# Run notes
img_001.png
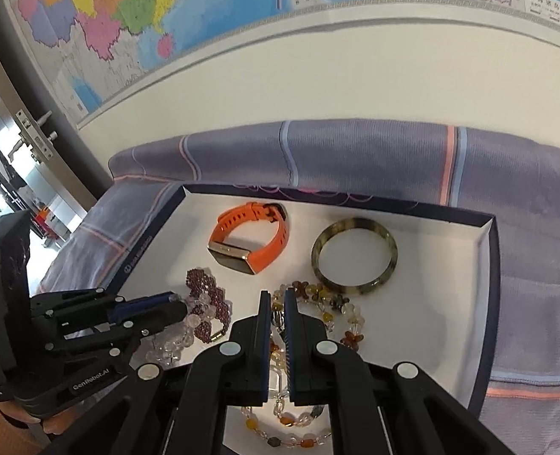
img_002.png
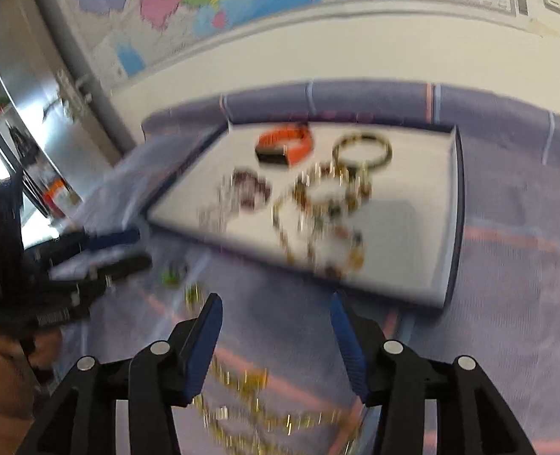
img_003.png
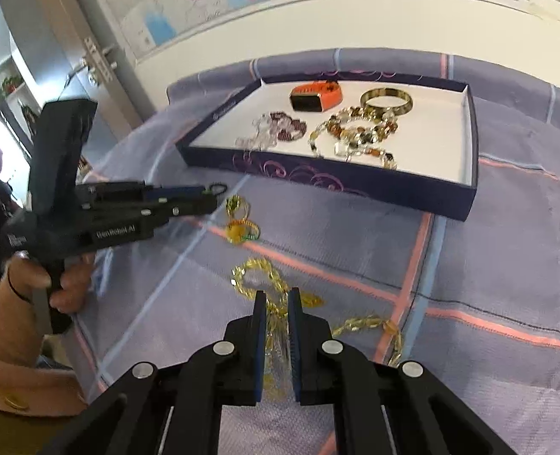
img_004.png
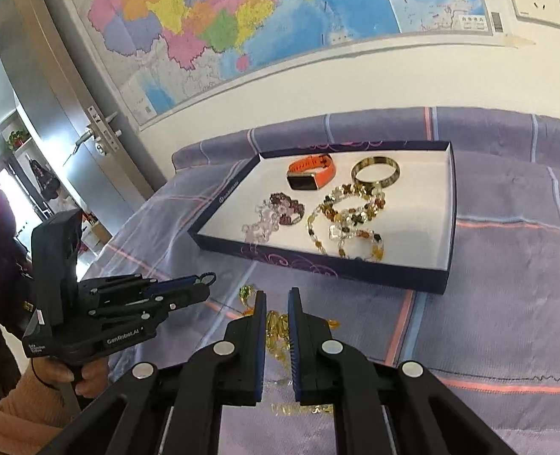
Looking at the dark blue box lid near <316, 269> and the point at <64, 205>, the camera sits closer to the dark blue box lid near <316, 269>.
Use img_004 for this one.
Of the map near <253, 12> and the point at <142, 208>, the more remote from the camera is the point at <142, 208>.
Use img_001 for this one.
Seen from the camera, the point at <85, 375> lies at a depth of 3.6 inches.
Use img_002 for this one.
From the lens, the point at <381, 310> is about 5.9 inches away.
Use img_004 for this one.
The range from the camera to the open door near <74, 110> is 21.8 inches.
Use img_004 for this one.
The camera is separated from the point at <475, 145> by 10.9 inches.
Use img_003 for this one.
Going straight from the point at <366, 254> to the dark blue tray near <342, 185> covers 2.3 inches.
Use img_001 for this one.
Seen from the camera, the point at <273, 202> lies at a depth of 8.9 inches.
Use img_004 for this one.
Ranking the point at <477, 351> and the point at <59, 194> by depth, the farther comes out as the point at <59, 194>.
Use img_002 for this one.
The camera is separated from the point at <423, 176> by 8.2 inches.
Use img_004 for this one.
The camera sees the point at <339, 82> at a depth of 14.0 inches.
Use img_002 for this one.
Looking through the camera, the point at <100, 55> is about 18.4 inches away.
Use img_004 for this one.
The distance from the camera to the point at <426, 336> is 6.0 inches.
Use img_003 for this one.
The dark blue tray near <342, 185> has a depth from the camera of 7.4 inches.
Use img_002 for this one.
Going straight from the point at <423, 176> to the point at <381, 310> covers 5.2 inches.
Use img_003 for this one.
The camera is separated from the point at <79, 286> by 6.8 inches.
